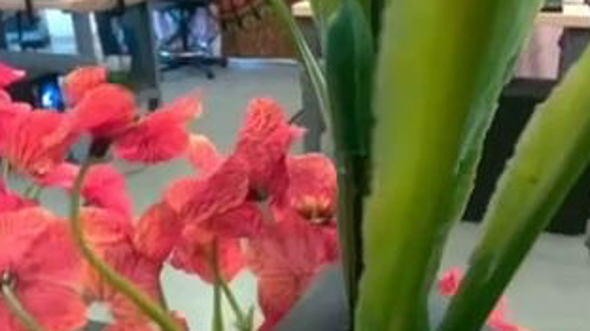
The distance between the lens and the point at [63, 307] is 13.6 cm.
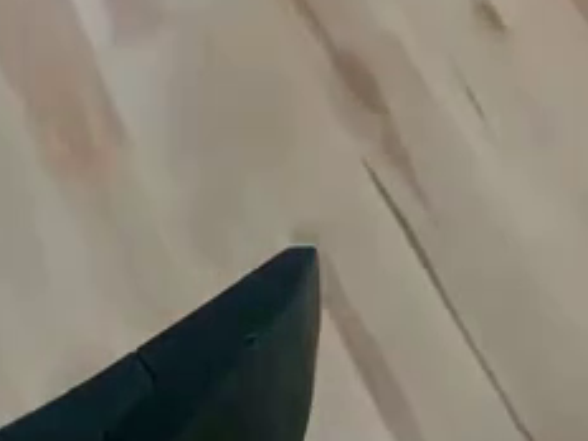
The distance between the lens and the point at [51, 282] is 38.7 cm.
